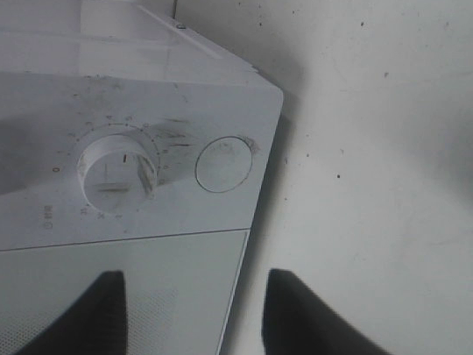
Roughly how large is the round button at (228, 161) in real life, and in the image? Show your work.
Actual size ≈ 3.5 cm
Edge pixels: (196, 178), (250, 151)
Size in the image = √((250 − 196)² + (178 − 151)²) = 60 px
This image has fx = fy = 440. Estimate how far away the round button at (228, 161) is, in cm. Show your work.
Distance = focal length × actual size ÷ size in the image = 440 × 3.5 ÷ 60 = 25.7 cm
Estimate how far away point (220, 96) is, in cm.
22.9
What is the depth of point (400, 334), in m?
0.192
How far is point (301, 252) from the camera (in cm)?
25.8
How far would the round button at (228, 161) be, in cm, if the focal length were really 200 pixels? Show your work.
Distance = focal length × actual size ÷ size in the image = 200 × 3.5 ÷ 60 = 11.7 cm
